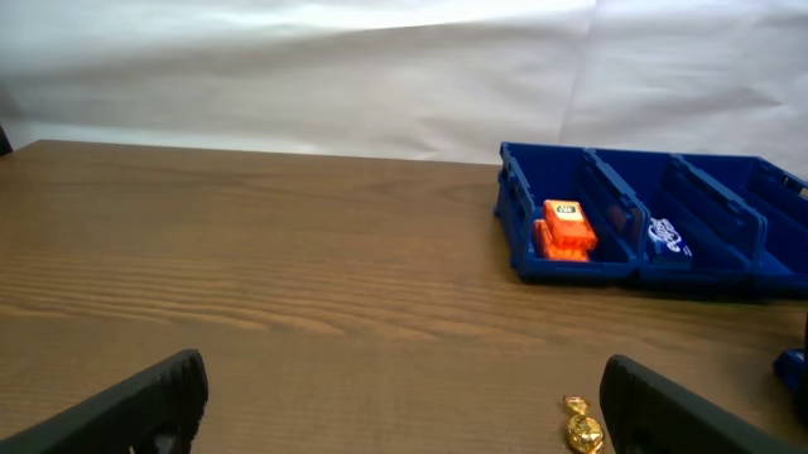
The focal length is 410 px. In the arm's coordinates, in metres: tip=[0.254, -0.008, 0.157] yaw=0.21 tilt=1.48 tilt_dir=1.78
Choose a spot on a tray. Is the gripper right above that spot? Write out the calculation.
Tray: at (530, 246)
Spot straight below the gripper: below the image
Offset right in the image ≈ 0.120 m
Offset up in the image ≈ 0.246 m
Image right, in the arm's axes = (cos(yaw), sin(yaw)) = (cos(0.21), sin(0.21)) = (0.978, 0.208)
Image up, in the arm's axes = (-sin(yaw), cos(yaw)) = (-0.208, 0.978)
Move = offset right * image right + offset up * image up = 0.120 * (0.978, 0.208) + 0.246 * (-0.208, 0.978) = (0.066, 0.266) m
New position = tip + move = (0.254, -0.008) + (0.066, 0.266) = (0.320, 0.258) m
Length of the move = sqrt(0.066^2 + 0.266^2) = 0.274 m
Lined up (within 0.02 m)? 0.274 >= 0.02, so no
